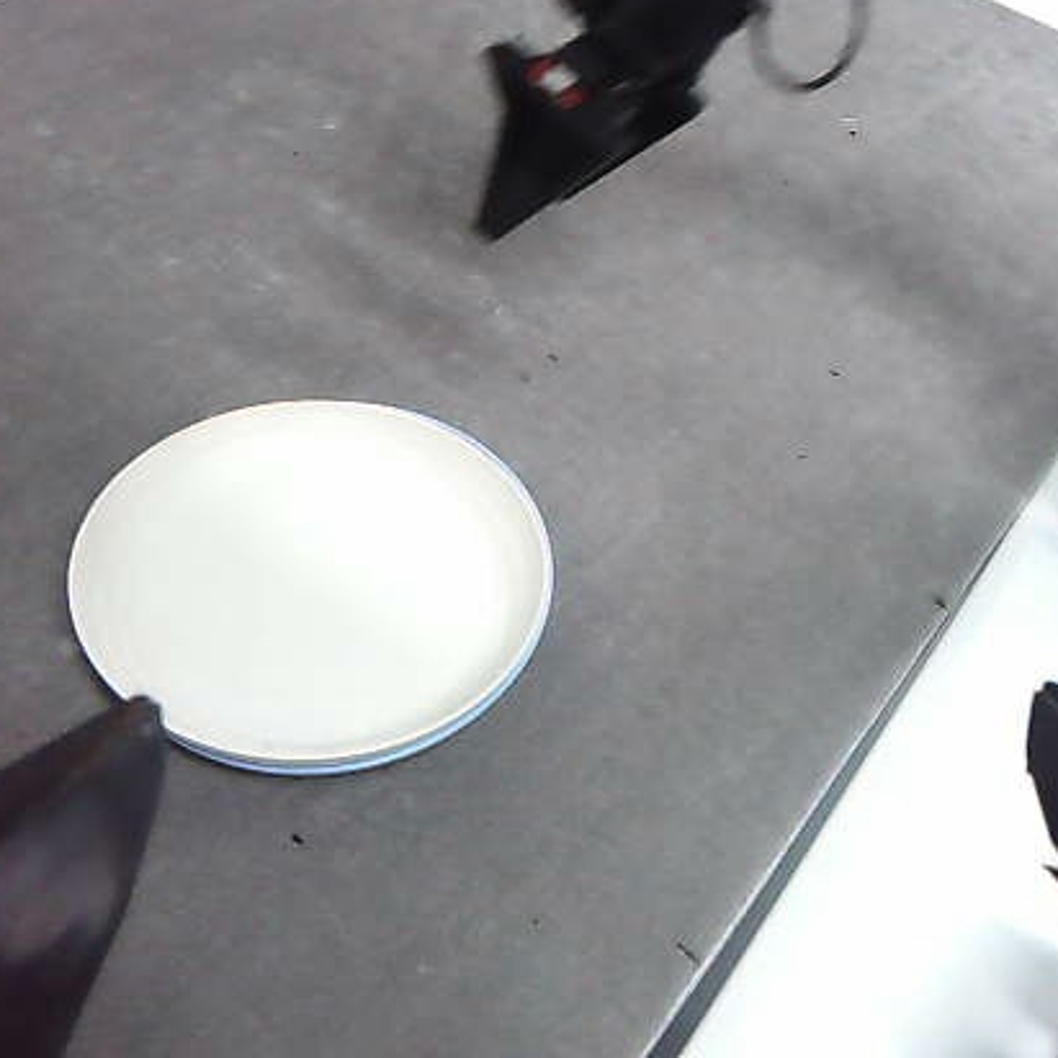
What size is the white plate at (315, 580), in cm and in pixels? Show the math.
Actual size ~ 21.2 cm
Edges: (70, 588), (549, 588)
Size in pixels = 549 - 70 = 479 px
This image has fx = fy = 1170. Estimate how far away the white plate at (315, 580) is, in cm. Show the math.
Depth = focal length * actual size / size in pixels = 1170 * 21.2 / 479 = 51.8 cm
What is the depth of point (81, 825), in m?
0.105
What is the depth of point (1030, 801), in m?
0.514
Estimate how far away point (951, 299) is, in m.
0.746
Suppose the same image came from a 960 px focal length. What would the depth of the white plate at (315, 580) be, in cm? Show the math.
Depth = focal length * actual size / size in pixels = 960 * 21.2 / 479 = 42.5 cm
